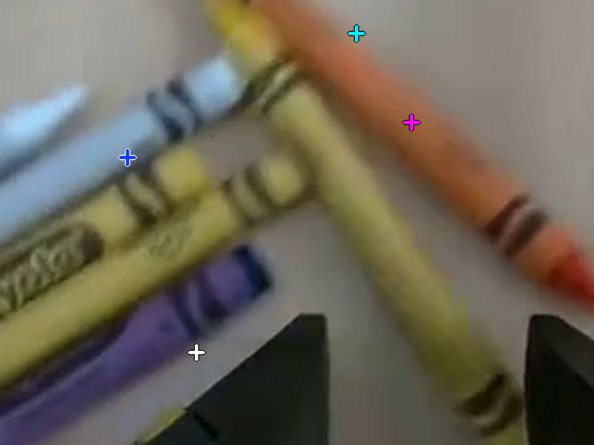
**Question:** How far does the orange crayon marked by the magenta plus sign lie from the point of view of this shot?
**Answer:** 11.8 cm.

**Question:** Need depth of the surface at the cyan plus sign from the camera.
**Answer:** 12.9 cm.

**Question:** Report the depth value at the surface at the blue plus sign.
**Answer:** 11.9 cm.

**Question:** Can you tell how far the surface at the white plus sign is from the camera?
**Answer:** 11.4 cm.

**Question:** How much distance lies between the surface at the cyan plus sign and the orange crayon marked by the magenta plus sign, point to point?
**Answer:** 2.2 cm.

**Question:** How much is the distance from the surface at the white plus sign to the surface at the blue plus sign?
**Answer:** 3.2 cm.

